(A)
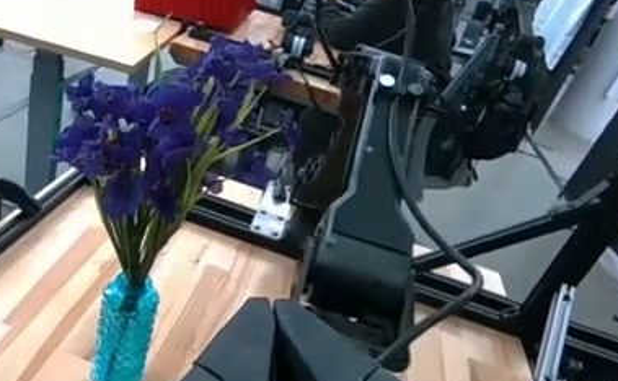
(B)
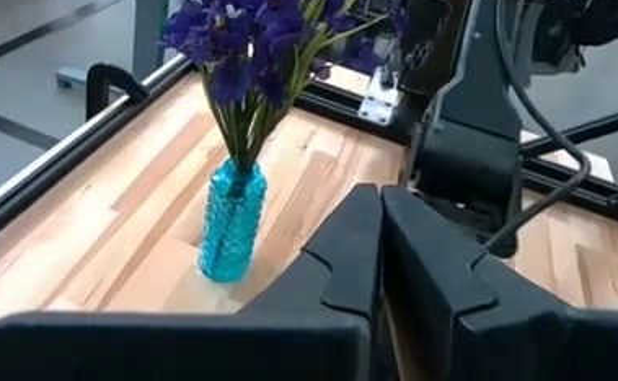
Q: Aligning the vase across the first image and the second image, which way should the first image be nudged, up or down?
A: up
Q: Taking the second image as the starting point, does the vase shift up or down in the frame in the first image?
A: down
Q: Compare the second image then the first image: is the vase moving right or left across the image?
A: left
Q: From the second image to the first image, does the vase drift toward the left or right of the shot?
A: left
